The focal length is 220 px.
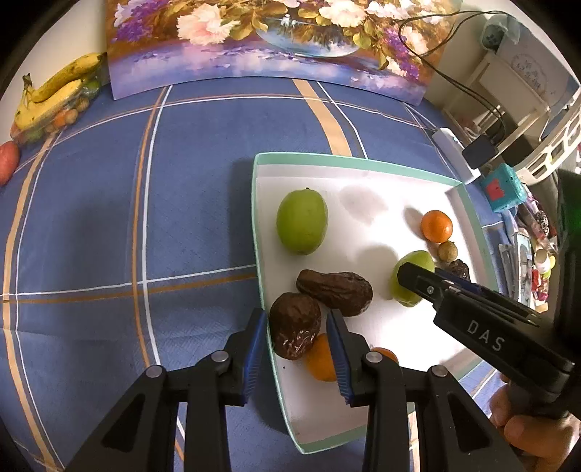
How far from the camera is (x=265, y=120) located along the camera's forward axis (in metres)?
0.220

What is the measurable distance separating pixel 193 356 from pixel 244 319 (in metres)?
0.048

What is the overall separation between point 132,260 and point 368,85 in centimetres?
44.5

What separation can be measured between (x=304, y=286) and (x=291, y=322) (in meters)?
0.031

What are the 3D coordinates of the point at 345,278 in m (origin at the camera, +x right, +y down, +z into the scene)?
(0.037, 0.016, 0.155)

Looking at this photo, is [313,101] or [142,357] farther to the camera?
[313,101]

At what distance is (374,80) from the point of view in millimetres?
296

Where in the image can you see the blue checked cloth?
(145,182)

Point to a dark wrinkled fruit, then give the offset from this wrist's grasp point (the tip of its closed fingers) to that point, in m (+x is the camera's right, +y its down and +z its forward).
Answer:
(295, 325), offset (0.001, 0.008, 0.000)

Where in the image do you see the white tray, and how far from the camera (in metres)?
(363, 171), 0.211 metres

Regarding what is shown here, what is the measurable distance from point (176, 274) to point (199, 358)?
65mm

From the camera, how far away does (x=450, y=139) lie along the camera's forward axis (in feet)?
0.966

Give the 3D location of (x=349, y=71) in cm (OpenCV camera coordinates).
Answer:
(9.6, -31.5, 27.7)

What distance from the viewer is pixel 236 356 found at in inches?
3.00

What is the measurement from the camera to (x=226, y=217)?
17.5 centimetres

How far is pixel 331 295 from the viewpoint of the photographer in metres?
0.149

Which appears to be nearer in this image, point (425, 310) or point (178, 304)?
point (178, 304)

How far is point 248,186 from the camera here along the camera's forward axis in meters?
0.188

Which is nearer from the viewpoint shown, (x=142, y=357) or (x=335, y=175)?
(x=142, y=357)

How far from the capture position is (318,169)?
7.80 inches

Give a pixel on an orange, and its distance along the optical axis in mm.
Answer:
(321, 359), 131 mm
